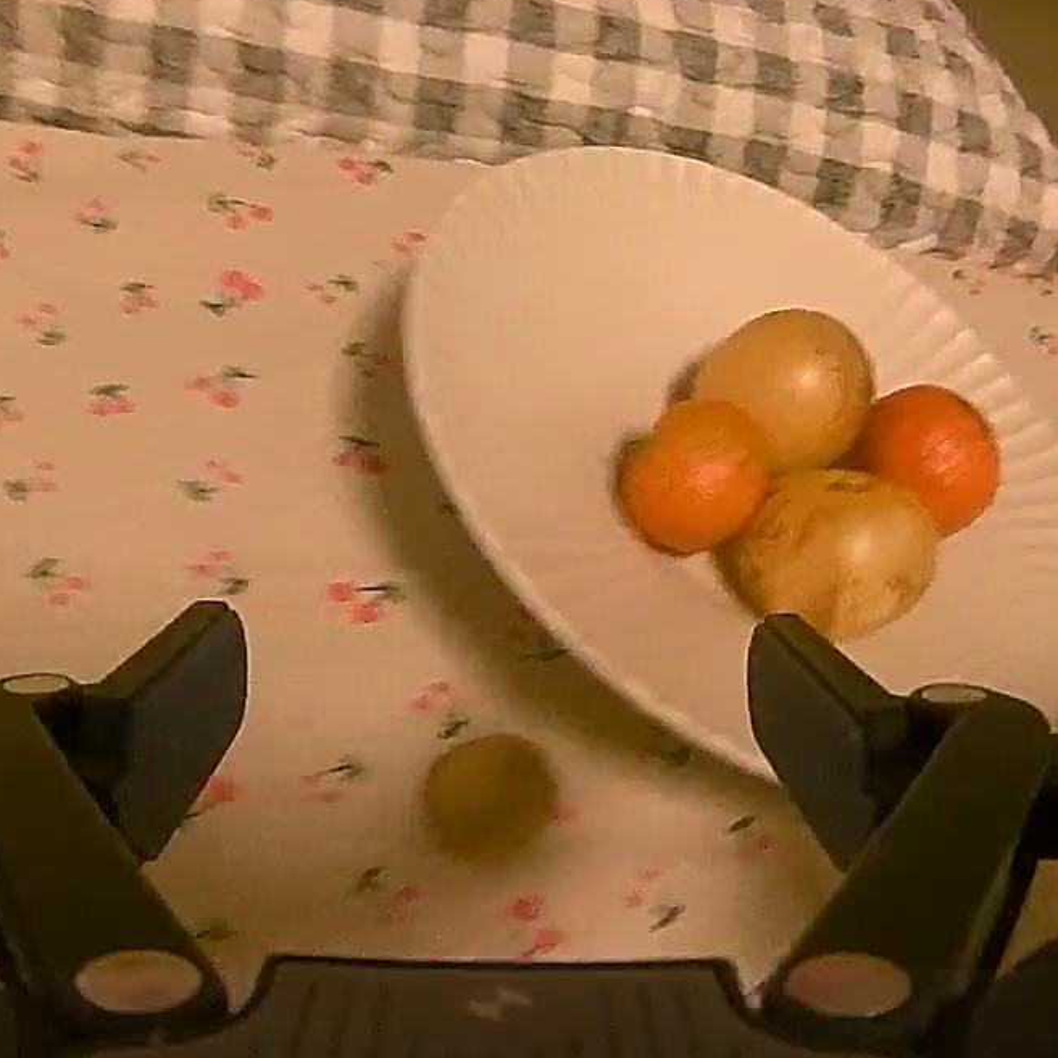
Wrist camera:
> Let me know whether the small greenish fruit near 489,795 exceeds 20 mm in width. (Y/N)
Y
> Depth estimate for the white ribbed plate near 534,320, please. Answer in millimeters.
330 mm
